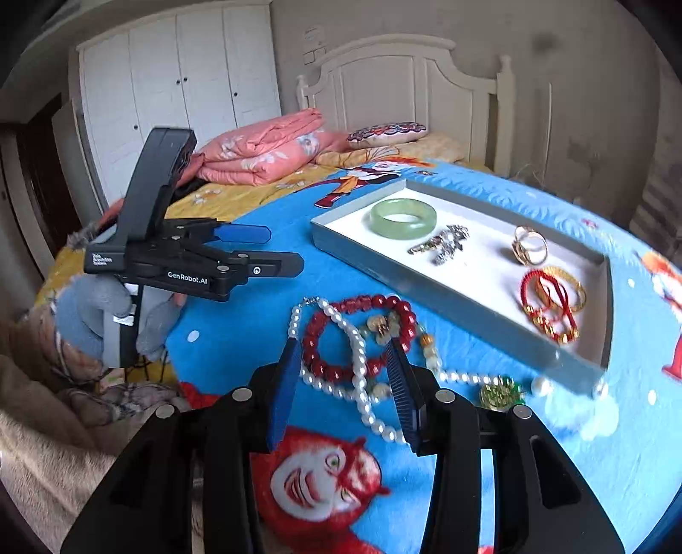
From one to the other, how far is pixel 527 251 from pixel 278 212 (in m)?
0.334

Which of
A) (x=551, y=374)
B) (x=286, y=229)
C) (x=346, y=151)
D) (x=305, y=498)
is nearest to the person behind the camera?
(x=305, y=498)

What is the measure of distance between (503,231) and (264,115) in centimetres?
233.9

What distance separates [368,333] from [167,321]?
170 millimetres

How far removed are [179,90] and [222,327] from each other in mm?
2222

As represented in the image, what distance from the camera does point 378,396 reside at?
0.142 m

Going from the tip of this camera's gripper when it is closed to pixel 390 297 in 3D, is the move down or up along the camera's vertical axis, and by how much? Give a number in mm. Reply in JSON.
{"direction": "up", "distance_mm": 25}

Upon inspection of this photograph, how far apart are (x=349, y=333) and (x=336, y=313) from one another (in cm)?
2.1

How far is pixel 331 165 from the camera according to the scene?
111.2cm

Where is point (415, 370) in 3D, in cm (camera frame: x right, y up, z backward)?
(2.7, -3.3, -9.1)

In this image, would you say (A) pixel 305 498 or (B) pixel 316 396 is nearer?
(A) pixel 305 498

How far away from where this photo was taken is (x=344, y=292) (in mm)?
224

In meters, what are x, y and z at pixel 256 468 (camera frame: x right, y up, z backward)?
(-0.049, -0.106, -0.116)

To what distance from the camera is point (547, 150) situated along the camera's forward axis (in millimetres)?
721

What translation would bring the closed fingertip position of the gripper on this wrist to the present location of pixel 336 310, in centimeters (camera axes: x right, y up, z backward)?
(-0.6, 1.5, -6.9)

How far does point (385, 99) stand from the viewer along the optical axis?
3.917 ft

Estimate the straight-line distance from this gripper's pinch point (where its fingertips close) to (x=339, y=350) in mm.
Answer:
48

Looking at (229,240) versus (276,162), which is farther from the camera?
(276,162)

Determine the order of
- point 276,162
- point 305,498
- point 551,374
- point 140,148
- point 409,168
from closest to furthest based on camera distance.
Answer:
point 305,498 → point 551,374 → point 409,168 → point 276,162 → point 140,148

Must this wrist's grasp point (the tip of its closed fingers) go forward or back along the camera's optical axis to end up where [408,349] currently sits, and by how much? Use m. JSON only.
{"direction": "forward", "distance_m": 0.034}

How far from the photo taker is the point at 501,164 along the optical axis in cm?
93.0

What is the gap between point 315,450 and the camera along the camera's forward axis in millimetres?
125

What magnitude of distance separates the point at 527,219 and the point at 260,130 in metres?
1.131

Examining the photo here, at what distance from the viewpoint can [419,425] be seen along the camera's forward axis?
0.069 m

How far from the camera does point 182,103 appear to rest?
4.619 feet

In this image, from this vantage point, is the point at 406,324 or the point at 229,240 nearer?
the point at 406,324

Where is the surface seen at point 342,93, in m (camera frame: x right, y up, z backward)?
(-0.003, 1.207, -1.374)
